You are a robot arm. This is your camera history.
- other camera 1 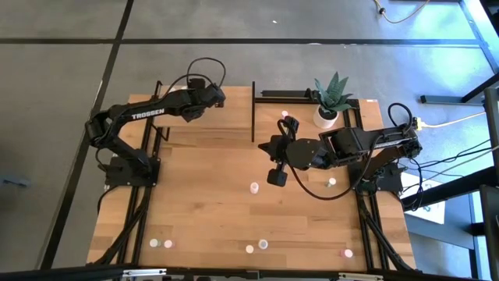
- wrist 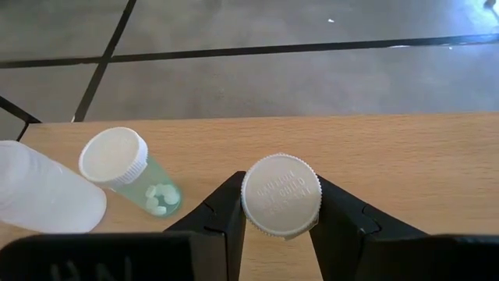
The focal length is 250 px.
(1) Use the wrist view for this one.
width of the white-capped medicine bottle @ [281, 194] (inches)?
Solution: Approximately 1.0 in.
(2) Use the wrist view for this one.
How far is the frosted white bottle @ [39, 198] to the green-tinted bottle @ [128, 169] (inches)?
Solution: approx 2.2 in
